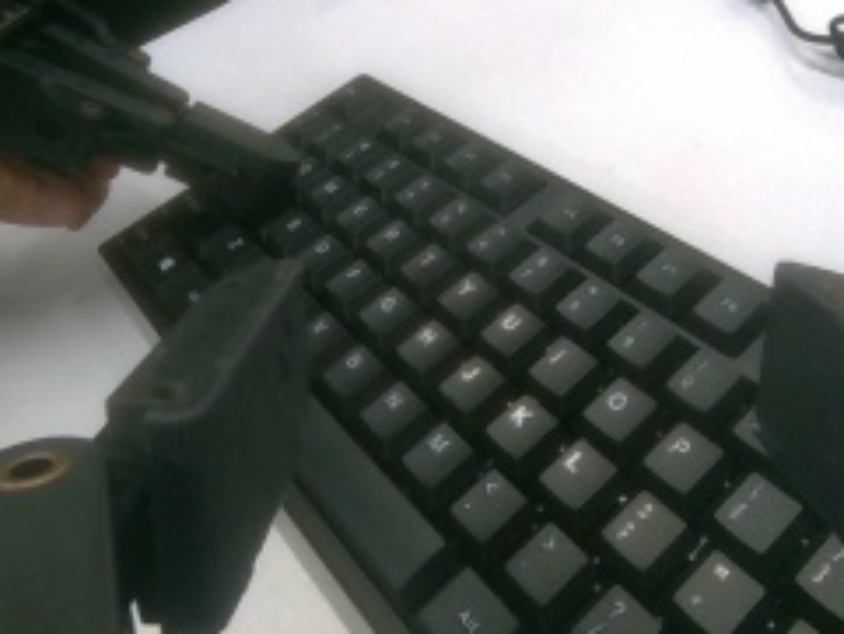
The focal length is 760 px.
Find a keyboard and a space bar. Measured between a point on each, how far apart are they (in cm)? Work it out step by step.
Keyboard: at (555, 523), depth ~ 16.9 cm
Space bar: at (397, 548), depth ~ 17.0 cm
Offset across the image ~ 3.6 cm
Depth offset = 17.0 - 16.9 = 0.1 cm
Distance = sqrt(offset across the image**2 + depth offset**2) = sqrt(3.6**2 + 0.1**2) = 3.6 cm
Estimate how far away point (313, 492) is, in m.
0.19
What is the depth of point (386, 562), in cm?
16.8
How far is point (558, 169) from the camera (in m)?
0.28
